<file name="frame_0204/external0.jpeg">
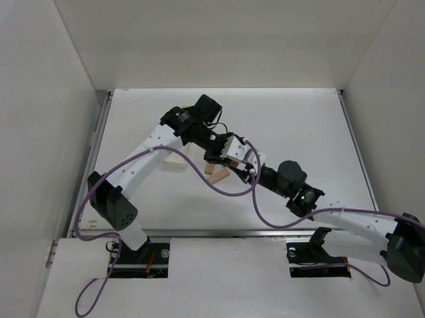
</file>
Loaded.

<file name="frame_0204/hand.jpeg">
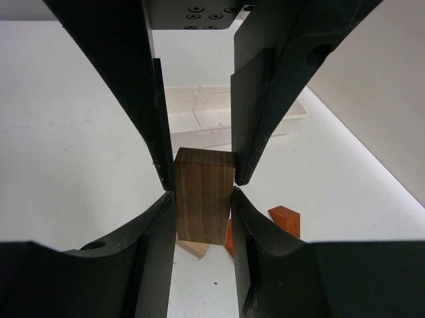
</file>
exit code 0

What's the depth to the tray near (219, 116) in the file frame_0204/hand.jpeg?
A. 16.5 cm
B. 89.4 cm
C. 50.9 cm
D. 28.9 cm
C
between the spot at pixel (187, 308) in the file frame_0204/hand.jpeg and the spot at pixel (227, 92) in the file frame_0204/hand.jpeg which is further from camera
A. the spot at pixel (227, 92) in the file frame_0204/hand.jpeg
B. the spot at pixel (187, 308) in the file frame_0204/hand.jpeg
A
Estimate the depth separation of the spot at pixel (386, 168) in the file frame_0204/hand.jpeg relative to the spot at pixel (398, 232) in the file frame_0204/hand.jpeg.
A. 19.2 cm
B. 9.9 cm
B
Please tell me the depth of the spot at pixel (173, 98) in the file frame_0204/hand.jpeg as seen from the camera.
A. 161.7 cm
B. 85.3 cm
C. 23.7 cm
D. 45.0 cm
D
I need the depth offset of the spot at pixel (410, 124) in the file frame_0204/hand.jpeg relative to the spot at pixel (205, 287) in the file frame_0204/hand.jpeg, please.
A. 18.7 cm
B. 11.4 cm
A
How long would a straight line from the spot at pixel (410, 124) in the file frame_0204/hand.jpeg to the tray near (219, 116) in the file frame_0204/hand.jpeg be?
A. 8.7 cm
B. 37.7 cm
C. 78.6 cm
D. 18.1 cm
B
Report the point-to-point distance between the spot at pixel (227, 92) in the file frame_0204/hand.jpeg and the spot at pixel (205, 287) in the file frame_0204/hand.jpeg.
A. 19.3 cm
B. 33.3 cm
B
